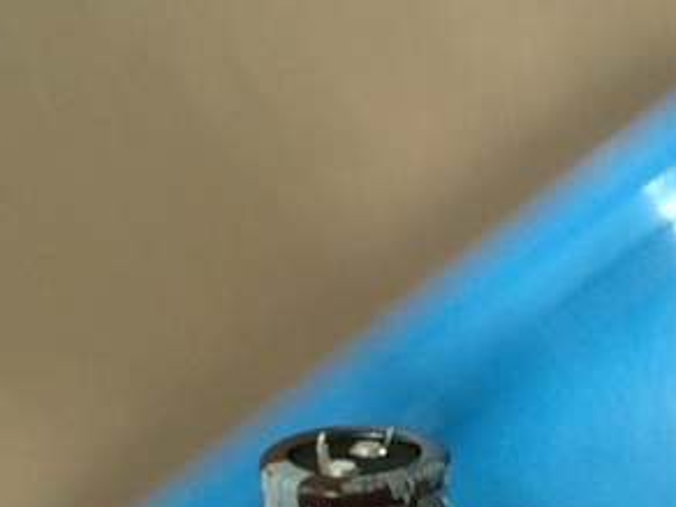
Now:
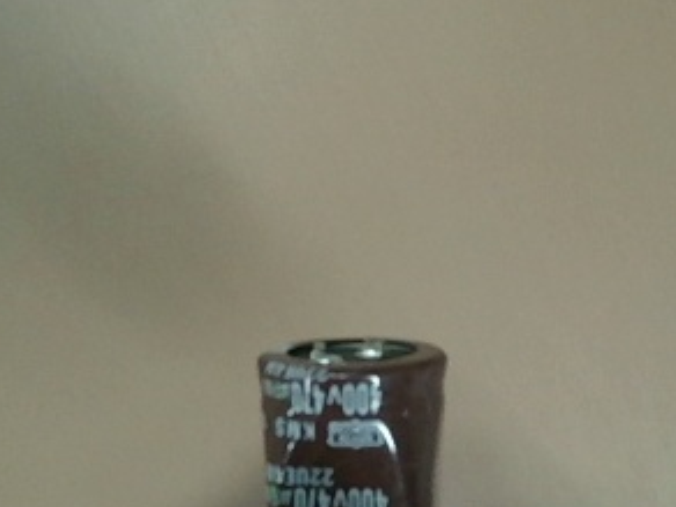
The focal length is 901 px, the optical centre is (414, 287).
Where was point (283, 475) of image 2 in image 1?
moved
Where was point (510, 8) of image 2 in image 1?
out of view
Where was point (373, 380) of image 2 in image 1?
moved
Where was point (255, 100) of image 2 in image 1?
out of view
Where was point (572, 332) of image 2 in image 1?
out of view
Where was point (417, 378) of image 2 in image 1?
moved
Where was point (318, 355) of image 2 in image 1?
moved
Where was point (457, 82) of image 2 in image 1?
out of view
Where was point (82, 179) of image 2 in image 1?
out of view
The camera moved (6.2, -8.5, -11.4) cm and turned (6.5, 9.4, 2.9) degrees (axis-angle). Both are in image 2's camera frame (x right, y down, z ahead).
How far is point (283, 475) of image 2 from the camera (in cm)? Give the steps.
Match in image 1: it moved, so can't triangulate
Depth ≈ 13.1 cm
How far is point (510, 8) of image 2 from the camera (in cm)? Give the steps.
Match in image 1: out of view, so can't triangulate
Depth ≈ 31.0 cm
